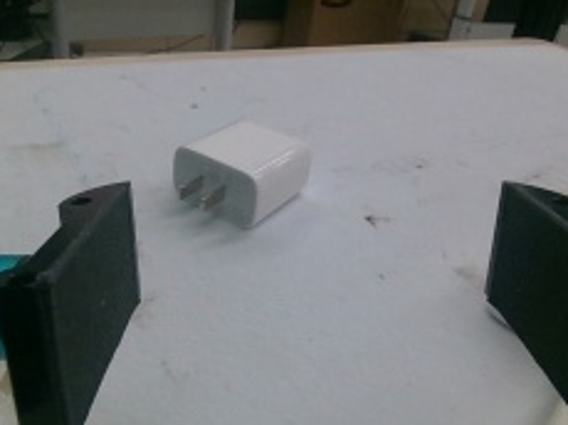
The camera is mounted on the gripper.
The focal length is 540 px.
The adapter at (243, 171) is approximately 6 cm in width.
Measured from the camera, the adapter at (243, 171) is 23 cm away.
